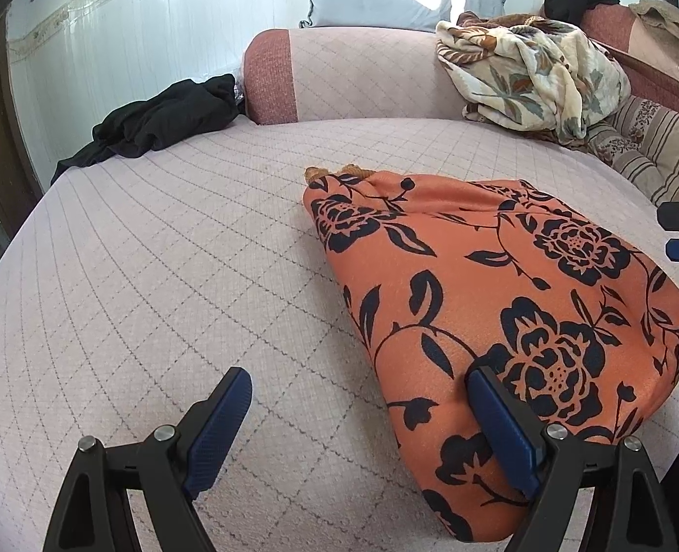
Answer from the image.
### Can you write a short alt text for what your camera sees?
A robot gripper reaches toward an orange fabric item with black flowers on a pale, quilted surface.

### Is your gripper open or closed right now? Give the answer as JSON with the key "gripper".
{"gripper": "open"}

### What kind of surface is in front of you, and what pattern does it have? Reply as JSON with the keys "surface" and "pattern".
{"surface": "pale upholstered seat or mattress", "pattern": "diamond stitching"}

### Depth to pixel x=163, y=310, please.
0.191m, roughly.

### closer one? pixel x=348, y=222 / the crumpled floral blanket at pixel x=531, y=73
Pixel x=348, y=222 is closest.

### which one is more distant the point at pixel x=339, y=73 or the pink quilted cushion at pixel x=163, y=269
It would be the point at pixel x=339, y=73.

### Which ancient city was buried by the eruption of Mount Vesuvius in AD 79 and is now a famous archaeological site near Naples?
Pompeii was buried by that eruption, as was nearby Herculaneum.

